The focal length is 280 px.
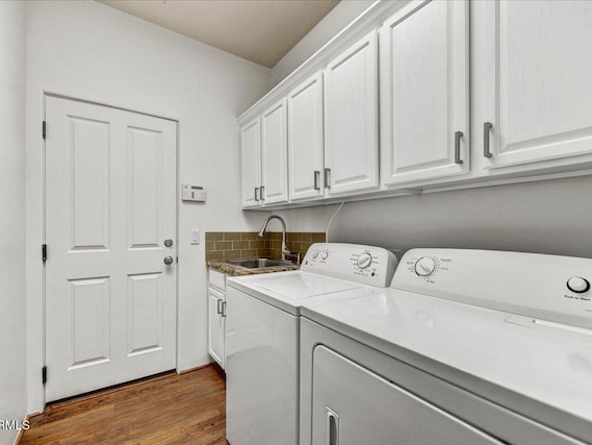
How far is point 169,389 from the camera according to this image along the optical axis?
2012mm

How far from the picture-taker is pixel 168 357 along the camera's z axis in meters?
2.20

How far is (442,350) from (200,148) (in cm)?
230

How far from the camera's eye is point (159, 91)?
2200 mm

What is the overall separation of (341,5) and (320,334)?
222 cm

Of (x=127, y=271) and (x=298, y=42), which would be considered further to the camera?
(x=298, y=42)

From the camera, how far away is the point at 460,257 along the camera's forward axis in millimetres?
1104

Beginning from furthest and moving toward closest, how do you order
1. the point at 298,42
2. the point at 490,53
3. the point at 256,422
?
the point at 298,42, the point at 256,422, the point at 490,53

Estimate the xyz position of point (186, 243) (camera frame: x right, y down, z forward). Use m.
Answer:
(-0.93, 0.18, 2.31)

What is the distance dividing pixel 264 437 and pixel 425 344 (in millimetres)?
869

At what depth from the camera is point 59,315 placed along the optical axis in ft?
5.94

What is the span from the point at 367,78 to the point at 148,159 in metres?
1.72

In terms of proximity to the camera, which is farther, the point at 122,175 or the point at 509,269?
the point at 122,175

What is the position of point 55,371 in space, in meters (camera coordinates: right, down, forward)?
(-1.61, 0.99, 1.79)

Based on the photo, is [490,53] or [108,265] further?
[108,265]

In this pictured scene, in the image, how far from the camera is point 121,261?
2017 mm

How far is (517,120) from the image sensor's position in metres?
0.88

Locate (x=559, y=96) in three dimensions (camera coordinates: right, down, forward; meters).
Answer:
(0.74, -0.35, 0.80)

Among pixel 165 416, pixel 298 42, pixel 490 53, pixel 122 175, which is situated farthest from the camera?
pixel 298 42

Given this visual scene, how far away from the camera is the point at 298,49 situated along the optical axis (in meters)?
2.45

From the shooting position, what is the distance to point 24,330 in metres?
1.66

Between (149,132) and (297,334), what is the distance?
6.47 ft

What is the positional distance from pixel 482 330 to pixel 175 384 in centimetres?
215
